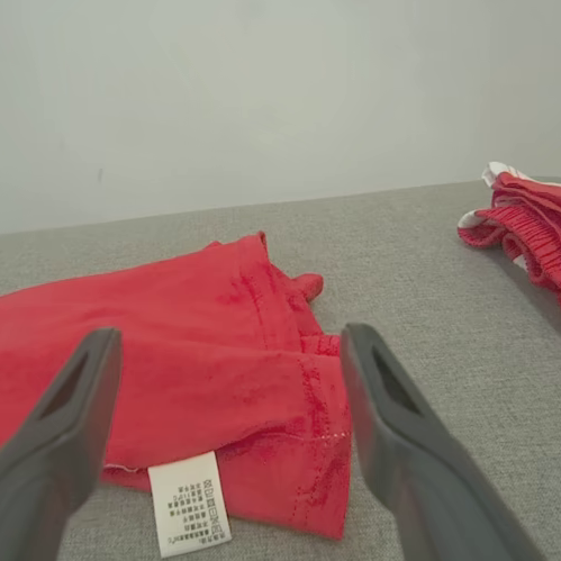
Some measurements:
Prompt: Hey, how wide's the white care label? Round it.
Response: 3 centimeters

